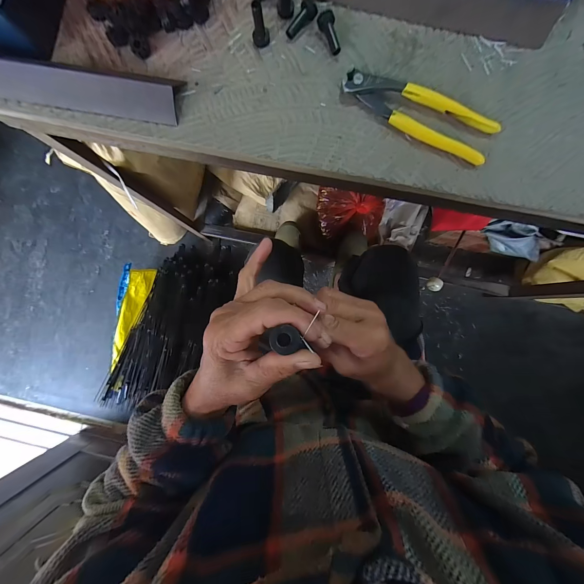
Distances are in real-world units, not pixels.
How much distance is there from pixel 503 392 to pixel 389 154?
3.931 feet

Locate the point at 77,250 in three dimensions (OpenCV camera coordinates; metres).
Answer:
(-0.911, -0.174, 1.164)

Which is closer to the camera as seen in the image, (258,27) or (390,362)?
(390,362)

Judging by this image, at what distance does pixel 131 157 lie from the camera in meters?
0.56

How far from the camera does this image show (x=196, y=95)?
30.1cm

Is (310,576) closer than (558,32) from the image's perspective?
Yes

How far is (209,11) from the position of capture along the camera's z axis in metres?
0.30

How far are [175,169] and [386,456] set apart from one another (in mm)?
751

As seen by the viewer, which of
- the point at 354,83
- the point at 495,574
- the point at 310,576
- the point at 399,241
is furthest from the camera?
the point at 399,241

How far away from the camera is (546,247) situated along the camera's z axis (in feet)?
2.87

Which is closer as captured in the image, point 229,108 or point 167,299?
point 229,108

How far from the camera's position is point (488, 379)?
1078 millimetres

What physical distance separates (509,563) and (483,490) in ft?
0.22

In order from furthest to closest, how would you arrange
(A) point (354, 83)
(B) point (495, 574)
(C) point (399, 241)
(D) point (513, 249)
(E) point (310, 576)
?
1. (C) point (399, 241)
2. (D) point (513, 249)
3. (A) point (354, 83)
4. (B) point (495, 574)
5. (E) point (310, 576)

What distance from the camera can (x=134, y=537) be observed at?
0.708 ft

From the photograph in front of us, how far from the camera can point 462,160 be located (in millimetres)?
290

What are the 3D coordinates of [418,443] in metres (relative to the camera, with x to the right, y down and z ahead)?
(0.127, 0.152, 0.276)

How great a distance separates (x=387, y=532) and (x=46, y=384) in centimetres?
148.9

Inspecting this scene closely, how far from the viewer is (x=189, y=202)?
2.939 feet

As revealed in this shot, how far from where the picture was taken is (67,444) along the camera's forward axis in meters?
1.04

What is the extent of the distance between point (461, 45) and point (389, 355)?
34.6 centimetres

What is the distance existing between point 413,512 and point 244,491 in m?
0.13

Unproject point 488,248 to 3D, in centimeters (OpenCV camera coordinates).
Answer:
(66.7, -14.8, 93.3)
